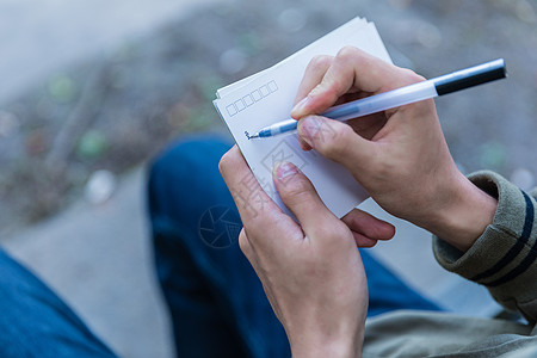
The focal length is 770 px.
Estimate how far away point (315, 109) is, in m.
0.433
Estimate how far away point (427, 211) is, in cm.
44.7
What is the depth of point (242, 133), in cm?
45.0
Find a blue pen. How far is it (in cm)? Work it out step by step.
Position in the image: (401, 97)
Edge pixels: (248, 137), (504, 68)
Apparent size = √((504 - 248)² + (137 - 68)²) = 265 px
Actual size ≈ 14.2 cm
Distance from the camera = focal length × actual size / apparent size = 770 × 14.2 / 265 = 41.3 cm
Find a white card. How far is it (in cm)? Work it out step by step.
Position in the image: (278, 104)
Edge pixels: (273, 199), (314, 42)
Apparent size = √((314 - 273)² + (199 - 42)²) = 162 px
Actual size ≈ 9.7 cm
Distance from the camera = focal length × actual size / apparent size = 770 × 9.7 / 162 = 46.1 cm
